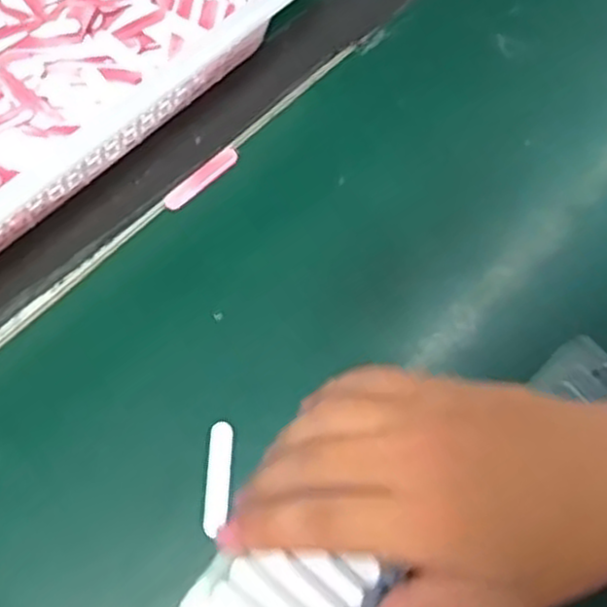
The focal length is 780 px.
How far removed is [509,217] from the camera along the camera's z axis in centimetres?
45.1

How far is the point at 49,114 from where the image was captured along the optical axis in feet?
1.43

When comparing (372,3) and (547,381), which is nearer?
(547,381)

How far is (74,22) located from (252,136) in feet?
0.44

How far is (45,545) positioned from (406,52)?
1.118 ft

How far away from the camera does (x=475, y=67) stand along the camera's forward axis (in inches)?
18.82

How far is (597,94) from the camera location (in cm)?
47.5

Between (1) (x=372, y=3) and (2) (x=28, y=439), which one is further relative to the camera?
(1) (x=372, y=3)

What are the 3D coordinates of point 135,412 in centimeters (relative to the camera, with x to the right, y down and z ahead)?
(-8.6, 5.3, 40.7)

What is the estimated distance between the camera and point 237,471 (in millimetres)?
388

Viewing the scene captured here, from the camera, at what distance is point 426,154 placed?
0.46 m

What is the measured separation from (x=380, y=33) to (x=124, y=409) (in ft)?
0.90

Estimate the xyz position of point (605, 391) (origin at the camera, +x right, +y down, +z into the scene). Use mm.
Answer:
(148, 40, 405)

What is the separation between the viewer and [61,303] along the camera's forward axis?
41.5 cm

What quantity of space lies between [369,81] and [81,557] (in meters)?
0.30

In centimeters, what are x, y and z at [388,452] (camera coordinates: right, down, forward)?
(3.2, 5.5, 31.6)

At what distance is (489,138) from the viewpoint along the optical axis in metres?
0.46

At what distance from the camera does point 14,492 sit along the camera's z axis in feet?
1.29

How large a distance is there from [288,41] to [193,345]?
0.20m

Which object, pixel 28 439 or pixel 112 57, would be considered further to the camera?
pixel 112 57

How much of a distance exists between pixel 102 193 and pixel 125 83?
6.8cm
